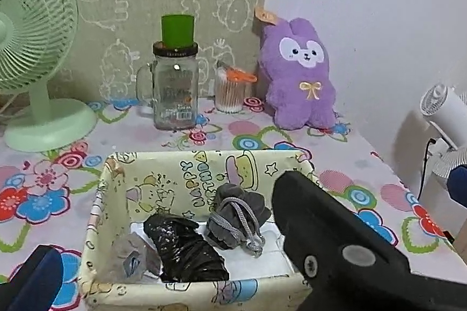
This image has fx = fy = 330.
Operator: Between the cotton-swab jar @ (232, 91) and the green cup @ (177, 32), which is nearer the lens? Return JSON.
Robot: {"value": "green cup"}
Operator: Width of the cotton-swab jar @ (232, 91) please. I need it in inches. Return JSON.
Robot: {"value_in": 2.6}
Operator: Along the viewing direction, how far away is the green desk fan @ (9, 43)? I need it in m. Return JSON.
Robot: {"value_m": 0.358}
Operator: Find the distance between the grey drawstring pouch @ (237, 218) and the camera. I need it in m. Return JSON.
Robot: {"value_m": 0.300}
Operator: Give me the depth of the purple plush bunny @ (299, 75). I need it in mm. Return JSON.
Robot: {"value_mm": 553}
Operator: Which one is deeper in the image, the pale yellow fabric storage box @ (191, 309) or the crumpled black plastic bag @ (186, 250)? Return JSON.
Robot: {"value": "crumpled black plastic bag"}
